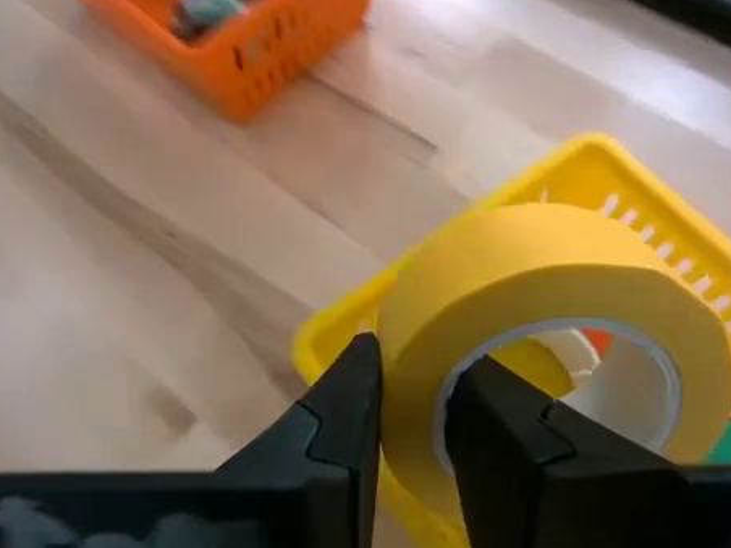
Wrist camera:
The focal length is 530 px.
(1) is point 583,246 behind point 540,36 depth-wise
Yes or no?
Solution: No
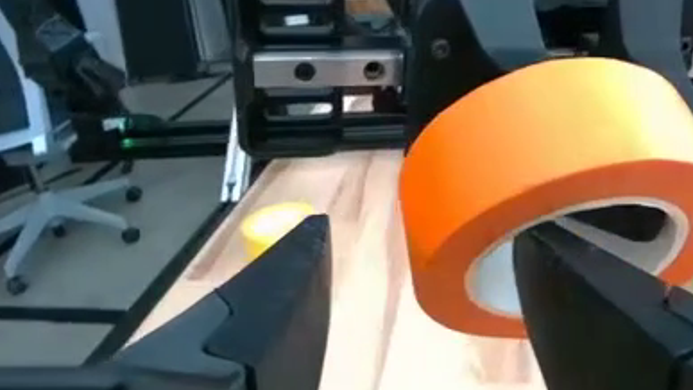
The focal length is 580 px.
(2) is point 362,72 behind point 38,197 depth-wise
Yes or no?
Solution: No
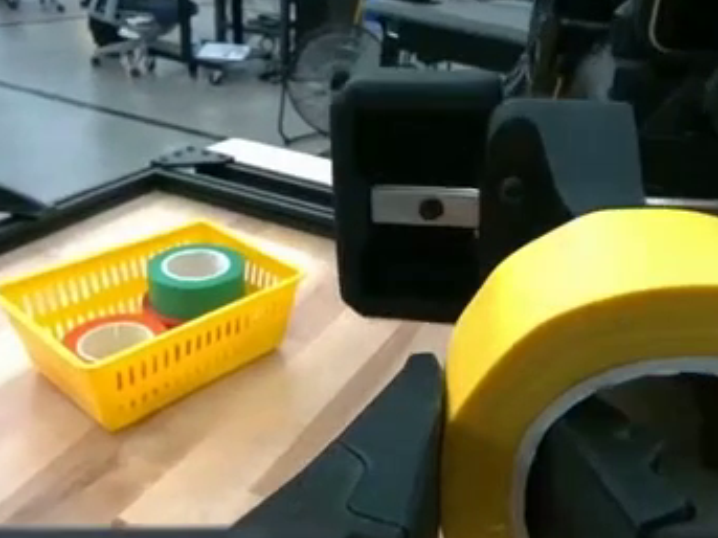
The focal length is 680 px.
(3) is point 187,84 behind point 122,317 depth-wise
Yes or no?
Solution: Yes
